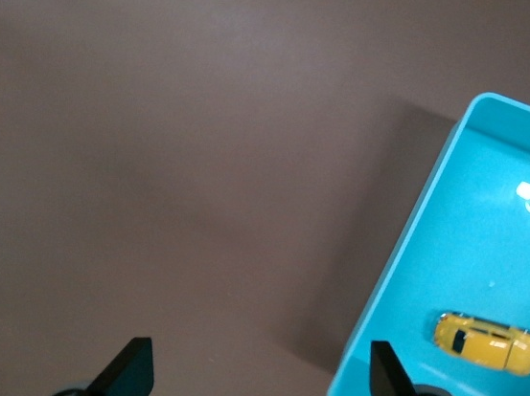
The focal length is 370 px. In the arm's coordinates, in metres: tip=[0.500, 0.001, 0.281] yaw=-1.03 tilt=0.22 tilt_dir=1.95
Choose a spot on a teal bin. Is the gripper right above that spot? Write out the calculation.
Teal bin: at (494, 246)
Going straight down, the gripper lands at: (329, 243)
Gap right in the image ~ 0.182 m
Gap up in the image ~ 0.000 m
Image right, in the arm's axes = (cos(yaw), sin(yaw)) = (cos(-1.03), sin(-1.03)) = (0.515, -0.857)
Image up, in the arm's axes = (-sin(yaw), cos(yaw)) = (0.857, 0.515)
Move = gap right * image right + gap up * image up = 0.182 * (0.515, -0.857) + 0.000 * (0.857, 0.515) = (0.094, -0.156) m
Target = tip + move = (0.500, 0.001) + (0.094, -0.156) = (0.594, -0.155) m
Length of the move = sqrt(0.094**2 + (-0.156)**2) = 0.182 m
Lined up (within 0.02 m)? 0.182 >= 0.02, so no
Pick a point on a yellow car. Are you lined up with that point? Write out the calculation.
Yellow car: at (488, 343)
Going straight down, the gripper lands at: (329, 243)
Gap right in the image ~ 0.170 m
Gap up in the image ~ -0.097 m
Image right, in the arm's axes = (cos(yaw), sin(yaw)) = (cos(-1.03), sin(-1.03)) = (0.515, -0.857)
Image up, in the arm's axes = (-sin(yaw), cos(yaw)) = (0.857, 0.515)
Move = gap right * image right + gap up * image up = 0.170 * (0.515, -0.857) + (-0.097) * (0.857, 0.515) = (0.004, -0.196) m
Target = tip + move = (0.500, 0.001) + (0.004, -0.196) = (0.504, -0.195) m
Length of the move = sqrt(0.004**2 + (-0.196)**2) = 0.196 m
Lined up (within 0.02 m)? 0.196 >= 0.02, so no
